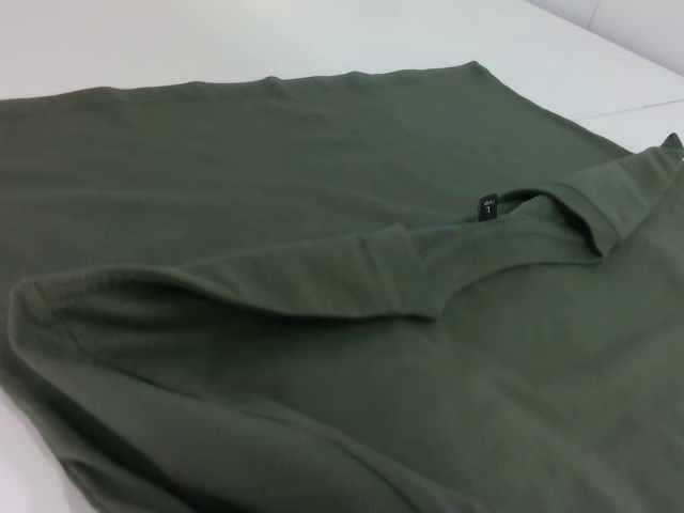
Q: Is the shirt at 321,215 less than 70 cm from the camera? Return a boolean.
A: true
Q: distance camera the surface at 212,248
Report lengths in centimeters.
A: 34.7 cm
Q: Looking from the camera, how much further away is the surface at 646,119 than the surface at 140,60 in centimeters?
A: 15.1 cm
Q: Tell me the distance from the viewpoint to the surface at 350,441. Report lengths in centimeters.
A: 26.1 cm
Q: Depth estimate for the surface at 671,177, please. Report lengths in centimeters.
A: 53.3 cm
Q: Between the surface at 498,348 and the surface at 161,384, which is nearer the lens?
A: the surface at 161,384
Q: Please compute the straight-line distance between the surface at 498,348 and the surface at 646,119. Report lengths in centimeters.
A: 45.9 cm
